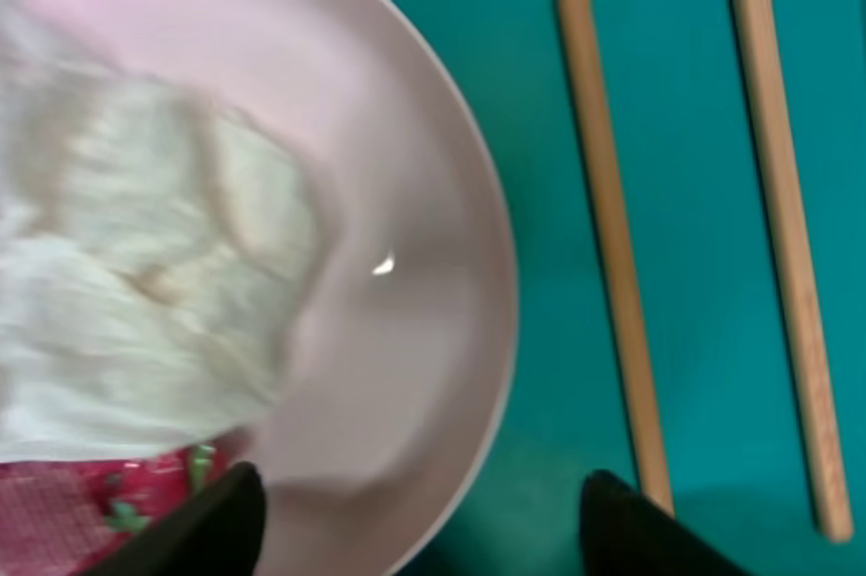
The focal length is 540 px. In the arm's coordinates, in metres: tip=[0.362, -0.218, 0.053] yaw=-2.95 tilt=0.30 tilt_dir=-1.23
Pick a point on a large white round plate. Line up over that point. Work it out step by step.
Large white round plate: at (373, 441)
Where the gripper would land: (429, 403)
Gap right in the picture ≈ -0.016 m
Gap up in the picture ≈ -0.012 m
Picture right, in the arm's axes = (cos(yaw), sin(yaw)) = (cos(-2.95), sin(-2.95)) = (-0.982, -0.190)
Picture up, in the arm's axes = (-sin(yaw), cos(yaw)) = (0.190, -0.982)
Move = gap right × picture right + gap up × picture up = -0.016 × (-0.982, -0.190) + (-0.012) × (0.190, -0.982) = (0.013, 0.015) m
New position = tip + move = (0.362, -0.218) + (0.013, 0.015) = (0.375, -0.203) m
Distance to move = √(0.013² + 0.015²) = 0.01985 m
Already lined up (within 0.02 m)? 0.01985 < 0.02, so yes
